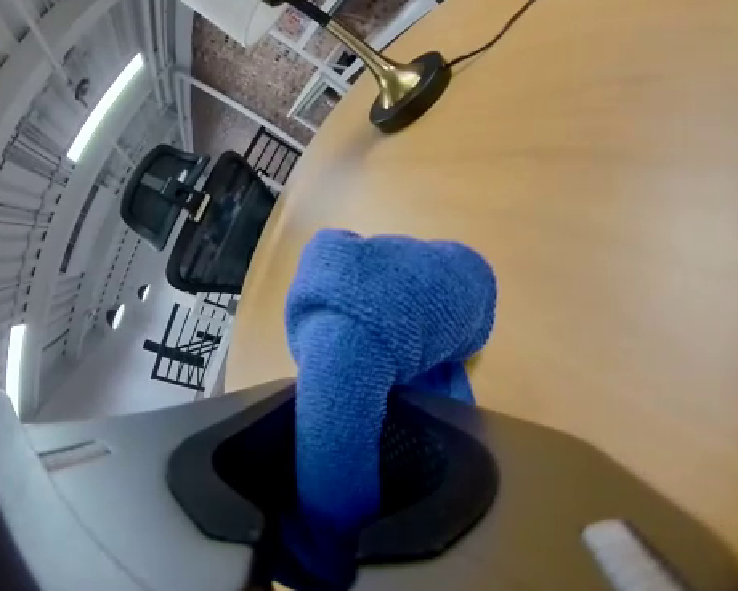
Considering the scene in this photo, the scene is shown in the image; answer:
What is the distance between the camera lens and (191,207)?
0.562m

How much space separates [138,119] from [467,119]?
172.30 inches

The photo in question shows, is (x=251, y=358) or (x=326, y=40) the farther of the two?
(x=326, y=40)

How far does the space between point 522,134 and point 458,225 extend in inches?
3.25

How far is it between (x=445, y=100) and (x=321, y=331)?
27.6 centimetres

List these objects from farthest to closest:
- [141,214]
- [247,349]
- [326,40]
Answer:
[326,40]
[141,214]
[247,349]

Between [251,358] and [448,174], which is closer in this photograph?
[448,174]

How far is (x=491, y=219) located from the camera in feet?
0.468

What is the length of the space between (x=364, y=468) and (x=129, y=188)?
2.703ft

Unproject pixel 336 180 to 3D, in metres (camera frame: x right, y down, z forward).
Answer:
(-0.051, -0.185, 0.359)

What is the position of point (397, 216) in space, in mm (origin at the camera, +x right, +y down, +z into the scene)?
(27, -72, 215)

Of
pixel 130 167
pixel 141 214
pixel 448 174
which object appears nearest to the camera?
pixel 448 174

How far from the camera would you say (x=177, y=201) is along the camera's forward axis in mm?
520

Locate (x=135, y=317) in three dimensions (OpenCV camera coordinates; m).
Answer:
(-3.877, 0.504, 3.017)

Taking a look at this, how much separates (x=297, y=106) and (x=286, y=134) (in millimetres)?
1478

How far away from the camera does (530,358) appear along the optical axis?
10.6 centimetres

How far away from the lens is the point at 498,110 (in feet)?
0.511

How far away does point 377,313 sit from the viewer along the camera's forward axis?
7.7 cm

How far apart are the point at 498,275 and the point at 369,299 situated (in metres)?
0.091

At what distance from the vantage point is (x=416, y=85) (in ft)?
0.715

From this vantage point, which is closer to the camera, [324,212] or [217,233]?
[324,212]

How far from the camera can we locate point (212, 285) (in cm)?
72.7

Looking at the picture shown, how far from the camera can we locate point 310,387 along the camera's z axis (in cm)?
7.6
